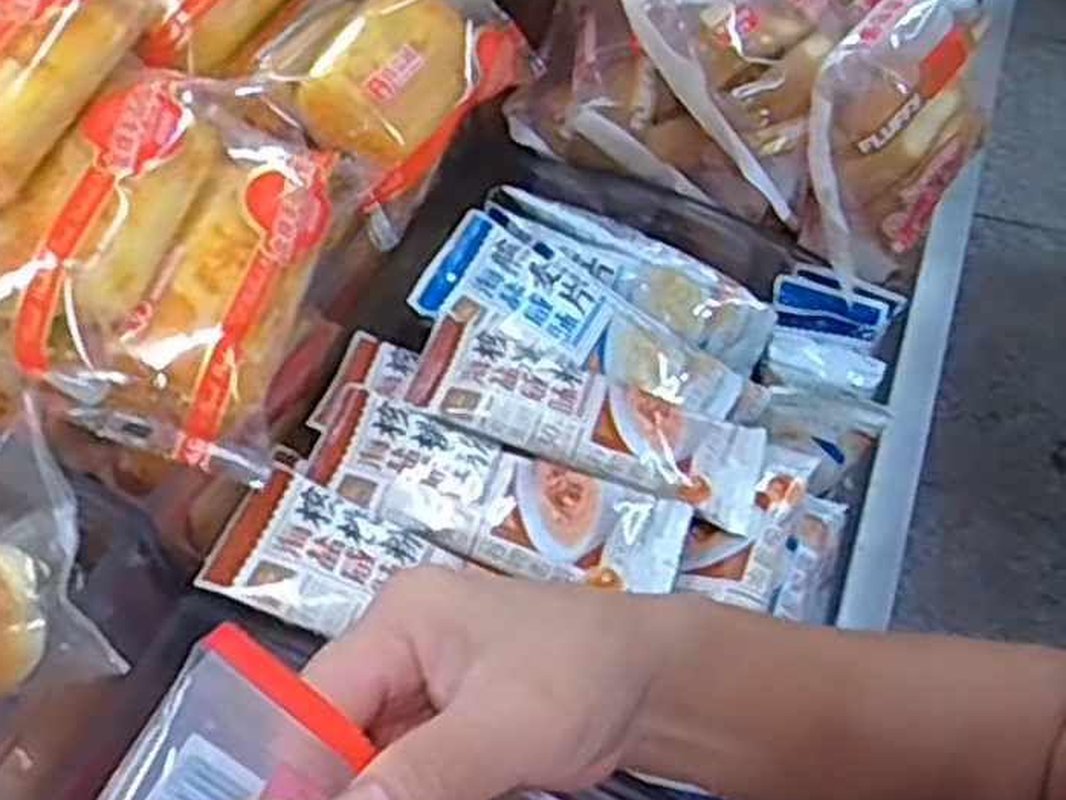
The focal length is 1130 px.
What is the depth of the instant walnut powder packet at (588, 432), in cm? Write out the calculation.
Opposite edges: (424, 348), (756, 491)
Physical span ≈ 16.8 cm
Span in the image = √((756 - 424)² + (491 - 348)²) = 361 px
Depth = focal length × physical span / span in the image = 1130 × 16.8 / 361 = 52.6 cm
